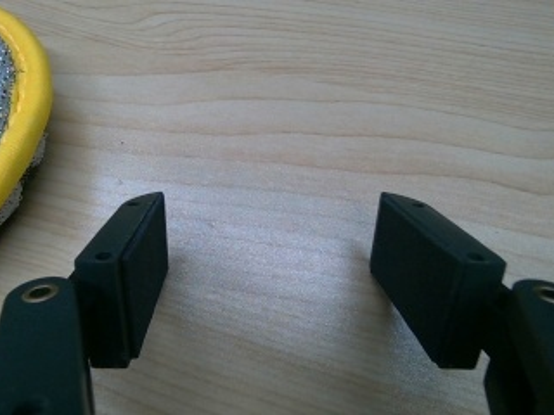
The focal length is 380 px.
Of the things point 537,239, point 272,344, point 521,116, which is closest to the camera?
point 272,344

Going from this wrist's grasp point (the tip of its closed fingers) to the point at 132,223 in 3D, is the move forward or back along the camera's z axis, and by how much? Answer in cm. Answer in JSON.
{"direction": "back", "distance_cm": 3.7}

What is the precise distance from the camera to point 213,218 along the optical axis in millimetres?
114

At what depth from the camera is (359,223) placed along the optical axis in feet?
0.388

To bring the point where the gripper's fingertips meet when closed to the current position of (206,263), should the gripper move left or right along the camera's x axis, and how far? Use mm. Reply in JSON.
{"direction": "left", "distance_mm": 18}

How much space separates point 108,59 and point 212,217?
0.272 feet

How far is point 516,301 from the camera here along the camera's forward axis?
64mm

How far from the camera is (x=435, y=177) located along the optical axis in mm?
129

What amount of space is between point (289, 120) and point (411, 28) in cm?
7.6

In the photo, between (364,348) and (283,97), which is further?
(283,97)

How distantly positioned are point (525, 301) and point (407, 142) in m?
0.081

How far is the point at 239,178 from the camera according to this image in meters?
0.122

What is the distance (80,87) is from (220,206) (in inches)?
2.95

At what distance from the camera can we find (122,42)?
0.488 feet

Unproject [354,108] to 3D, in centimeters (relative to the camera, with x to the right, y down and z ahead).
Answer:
(2.8, -3.7, 14.1)

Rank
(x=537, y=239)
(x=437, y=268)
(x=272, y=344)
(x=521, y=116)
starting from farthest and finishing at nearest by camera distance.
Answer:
(x=521, y=116), (x=537, y=239), (x=272, y=344), (x=437, y=268)

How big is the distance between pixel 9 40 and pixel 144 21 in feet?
0.198

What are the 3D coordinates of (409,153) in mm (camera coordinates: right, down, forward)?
(45, -19, 133)

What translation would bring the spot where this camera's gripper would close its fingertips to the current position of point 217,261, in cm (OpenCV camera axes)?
(-1.5, 0.9, -0.5)

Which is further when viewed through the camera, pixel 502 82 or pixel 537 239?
pixel 502 82

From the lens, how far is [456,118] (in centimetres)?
14.3

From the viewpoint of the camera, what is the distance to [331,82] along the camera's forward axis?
0.147 meters

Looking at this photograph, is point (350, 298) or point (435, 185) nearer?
point (350, 298)

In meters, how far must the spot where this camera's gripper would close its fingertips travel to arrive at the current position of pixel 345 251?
0.023

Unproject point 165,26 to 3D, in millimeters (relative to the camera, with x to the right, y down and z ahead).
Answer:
(-47, -77, 155)

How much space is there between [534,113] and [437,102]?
35 mm

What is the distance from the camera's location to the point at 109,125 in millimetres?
128
